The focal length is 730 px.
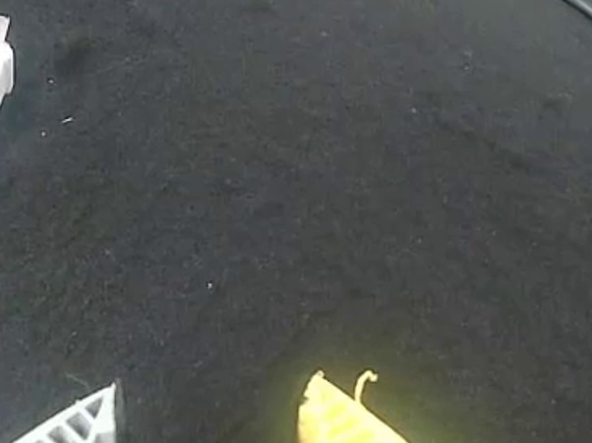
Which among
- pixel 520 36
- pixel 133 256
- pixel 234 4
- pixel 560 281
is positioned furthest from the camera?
pixel 520 36

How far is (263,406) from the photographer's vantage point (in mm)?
212

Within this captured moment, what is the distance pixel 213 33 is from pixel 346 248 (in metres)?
0.114

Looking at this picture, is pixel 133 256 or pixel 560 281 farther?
pixel 560 281

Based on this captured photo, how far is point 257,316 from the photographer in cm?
23.1

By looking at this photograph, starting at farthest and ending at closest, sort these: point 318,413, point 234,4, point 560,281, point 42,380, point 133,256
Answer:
1. point 234,4
2. point 560,281
3. point 133,256
4. point 42,380
5. point 318,413

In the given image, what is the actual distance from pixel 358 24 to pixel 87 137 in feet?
0.473

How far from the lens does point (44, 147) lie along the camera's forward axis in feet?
0.807

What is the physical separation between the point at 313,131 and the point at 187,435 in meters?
0.135

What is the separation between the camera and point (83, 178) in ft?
0.797

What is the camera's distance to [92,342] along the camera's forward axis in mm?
208

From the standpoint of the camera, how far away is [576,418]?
0.243 meters

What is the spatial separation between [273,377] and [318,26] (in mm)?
174

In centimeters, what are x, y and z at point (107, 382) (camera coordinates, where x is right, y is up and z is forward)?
(-5.3, -4.6, 20.2)

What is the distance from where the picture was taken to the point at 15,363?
197 mm

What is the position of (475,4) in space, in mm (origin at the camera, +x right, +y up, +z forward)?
(85, 104, 378)

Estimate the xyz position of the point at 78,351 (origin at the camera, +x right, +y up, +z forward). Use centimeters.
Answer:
(-6.3, -3.8, 20.5)

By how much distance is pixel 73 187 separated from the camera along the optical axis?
9.43 inches

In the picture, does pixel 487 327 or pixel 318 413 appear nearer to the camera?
pixel 318 413

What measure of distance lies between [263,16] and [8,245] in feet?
0.527

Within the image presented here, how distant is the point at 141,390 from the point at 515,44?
253 millimetres

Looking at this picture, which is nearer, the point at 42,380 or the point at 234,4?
the point at 42,380

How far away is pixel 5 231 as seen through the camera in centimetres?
22.1
